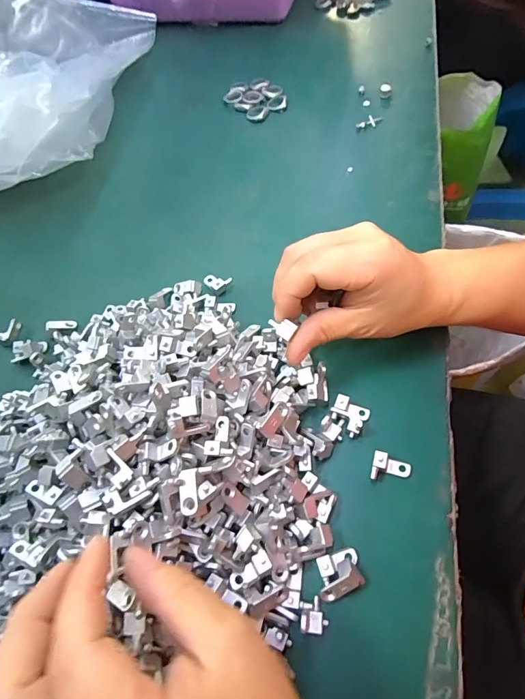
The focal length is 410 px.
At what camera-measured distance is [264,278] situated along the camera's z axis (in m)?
0.333

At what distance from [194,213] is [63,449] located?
25.4 centimetres

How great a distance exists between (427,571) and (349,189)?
31.1cm

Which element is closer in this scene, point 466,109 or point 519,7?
point 466,109

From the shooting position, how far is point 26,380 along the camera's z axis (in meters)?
0.318

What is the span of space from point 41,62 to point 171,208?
21.7cm

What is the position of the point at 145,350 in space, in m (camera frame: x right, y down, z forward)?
(-0.078, 0.001, 0.270)

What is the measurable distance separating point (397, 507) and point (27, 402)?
260 mm

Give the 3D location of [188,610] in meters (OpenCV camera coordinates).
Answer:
(-0.029, 0.102, 0.160)

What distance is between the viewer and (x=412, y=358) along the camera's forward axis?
289mm

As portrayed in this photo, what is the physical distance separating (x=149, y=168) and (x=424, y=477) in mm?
390

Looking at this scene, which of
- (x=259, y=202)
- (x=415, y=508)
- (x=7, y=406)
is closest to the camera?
(x=415, y=508)

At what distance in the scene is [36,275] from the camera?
36.9 centimetres

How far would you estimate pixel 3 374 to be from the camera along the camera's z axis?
324 millimetres

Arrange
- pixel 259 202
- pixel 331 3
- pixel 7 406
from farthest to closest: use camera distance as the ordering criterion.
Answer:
pixel 331 3 > pixel 259 202 > pixel 7 406

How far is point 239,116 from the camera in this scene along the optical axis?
0.446 meters

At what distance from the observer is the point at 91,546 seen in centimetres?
16.0

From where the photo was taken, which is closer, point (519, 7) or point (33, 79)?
point (33, 79)

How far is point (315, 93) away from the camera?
0.451 meters

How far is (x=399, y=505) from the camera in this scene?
9.75 inches

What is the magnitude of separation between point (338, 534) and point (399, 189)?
29.5 cm

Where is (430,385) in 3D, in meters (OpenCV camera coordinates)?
(0.116, 0.025, 0.281)

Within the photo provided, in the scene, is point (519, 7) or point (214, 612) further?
point (519, 7)
